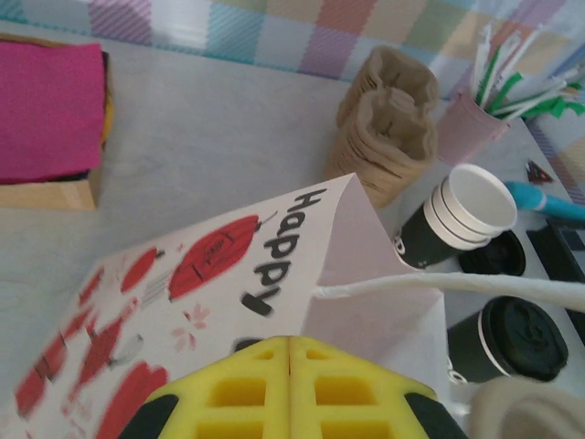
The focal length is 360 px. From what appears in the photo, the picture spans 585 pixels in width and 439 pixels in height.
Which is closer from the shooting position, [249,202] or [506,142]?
[249,202]

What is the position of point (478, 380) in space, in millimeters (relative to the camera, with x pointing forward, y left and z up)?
(393, -211, -176)

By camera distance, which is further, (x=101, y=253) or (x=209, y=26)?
(x=209, y=26)

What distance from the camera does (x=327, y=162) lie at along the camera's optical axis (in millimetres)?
481

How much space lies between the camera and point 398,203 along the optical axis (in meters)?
0.562

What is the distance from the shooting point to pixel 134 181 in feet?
1.445

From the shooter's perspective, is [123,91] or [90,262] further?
[123,91]

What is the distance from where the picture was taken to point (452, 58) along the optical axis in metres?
0.712

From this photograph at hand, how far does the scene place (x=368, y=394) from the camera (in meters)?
0.067

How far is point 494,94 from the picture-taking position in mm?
555

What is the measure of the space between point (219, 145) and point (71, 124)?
184 millimetres

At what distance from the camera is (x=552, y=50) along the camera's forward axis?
734 mm

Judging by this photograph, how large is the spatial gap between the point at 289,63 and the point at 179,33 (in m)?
0.198

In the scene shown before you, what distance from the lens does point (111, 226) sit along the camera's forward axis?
0.403 metres

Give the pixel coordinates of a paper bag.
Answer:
(228, 265)

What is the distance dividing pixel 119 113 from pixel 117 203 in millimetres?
146

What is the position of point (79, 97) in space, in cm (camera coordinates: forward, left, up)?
(41.5, 24.2, 14.4)

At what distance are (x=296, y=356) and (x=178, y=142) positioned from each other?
0.462 m
